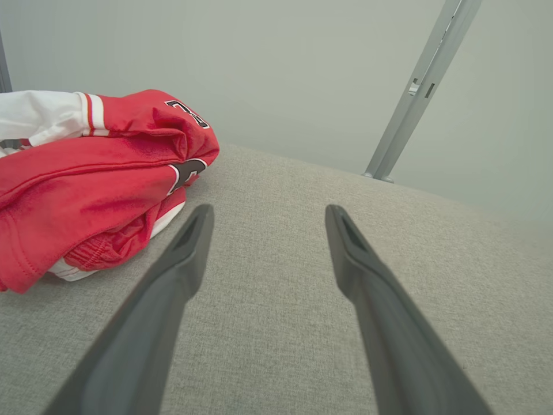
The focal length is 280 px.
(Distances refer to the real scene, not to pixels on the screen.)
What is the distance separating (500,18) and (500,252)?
54.2 centimetres

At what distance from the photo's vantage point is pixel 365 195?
1.330 ft

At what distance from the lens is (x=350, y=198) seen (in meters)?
0.39

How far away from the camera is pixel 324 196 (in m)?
0.37

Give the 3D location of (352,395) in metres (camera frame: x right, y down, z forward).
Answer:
(0.051, 0.125, 0.190)

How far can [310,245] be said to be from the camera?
0.29m

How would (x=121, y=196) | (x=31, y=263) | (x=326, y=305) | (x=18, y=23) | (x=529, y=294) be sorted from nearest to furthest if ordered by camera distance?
(x=31, y=263) → (x=121, y=196) → (x=326, y=305) → (x=529, y=294) → (x=18, y=23)

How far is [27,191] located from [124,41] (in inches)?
22.62

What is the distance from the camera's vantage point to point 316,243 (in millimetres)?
292

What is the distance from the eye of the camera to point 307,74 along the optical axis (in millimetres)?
647

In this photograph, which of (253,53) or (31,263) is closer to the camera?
(31,263)

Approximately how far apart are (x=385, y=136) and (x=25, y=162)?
29.10 inches

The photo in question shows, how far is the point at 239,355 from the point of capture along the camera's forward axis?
191 millimetres

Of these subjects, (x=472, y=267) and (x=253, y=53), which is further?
(x=253, y=53)

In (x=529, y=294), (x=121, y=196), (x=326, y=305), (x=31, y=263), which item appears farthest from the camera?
(x=529, y=294)

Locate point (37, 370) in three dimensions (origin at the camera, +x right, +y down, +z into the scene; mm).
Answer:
(-141, 97, 153)

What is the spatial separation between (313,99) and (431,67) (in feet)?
0.90

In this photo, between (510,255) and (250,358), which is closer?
(250,358)

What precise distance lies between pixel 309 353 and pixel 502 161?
33.90 inches

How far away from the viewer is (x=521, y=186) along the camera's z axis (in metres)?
0.83

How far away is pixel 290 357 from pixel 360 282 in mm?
147

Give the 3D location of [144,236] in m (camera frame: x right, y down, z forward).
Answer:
(-0.111, 0.024, 0.230)

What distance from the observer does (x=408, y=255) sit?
0.31 m
